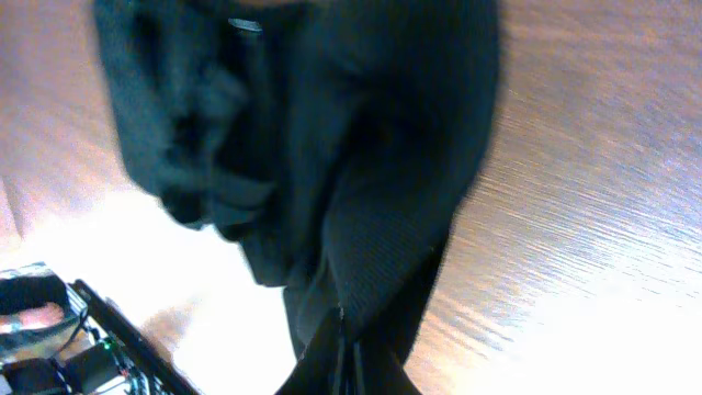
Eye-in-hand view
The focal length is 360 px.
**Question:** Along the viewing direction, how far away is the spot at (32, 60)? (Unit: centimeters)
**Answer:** Approx. 52.3 centimeters.

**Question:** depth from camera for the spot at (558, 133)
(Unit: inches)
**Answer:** Approx. 6.5 inches.

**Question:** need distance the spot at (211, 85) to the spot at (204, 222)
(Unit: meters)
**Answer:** Approx. 0.141 meters.

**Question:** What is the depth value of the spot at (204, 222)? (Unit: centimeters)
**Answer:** Approx. 35.7 centimeters.

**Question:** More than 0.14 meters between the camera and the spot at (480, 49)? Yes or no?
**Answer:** Yes.

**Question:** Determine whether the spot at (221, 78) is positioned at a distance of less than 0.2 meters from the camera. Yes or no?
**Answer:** No.

